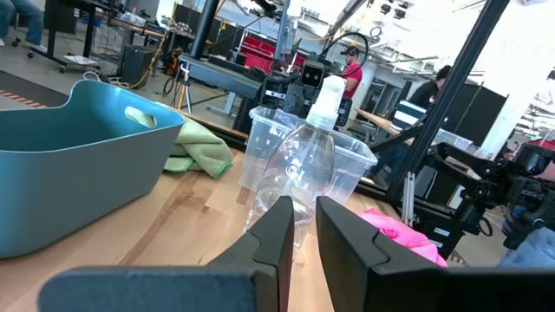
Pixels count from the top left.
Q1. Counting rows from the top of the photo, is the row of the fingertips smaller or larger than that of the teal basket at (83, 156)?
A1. larger

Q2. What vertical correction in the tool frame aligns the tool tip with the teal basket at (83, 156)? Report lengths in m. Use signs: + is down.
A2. 0.028

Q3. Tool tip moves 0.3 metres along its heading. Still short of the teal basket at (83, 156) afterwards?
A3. nope

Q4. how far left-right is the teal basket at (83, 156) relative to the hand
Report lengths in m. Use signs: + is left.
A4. 0.187

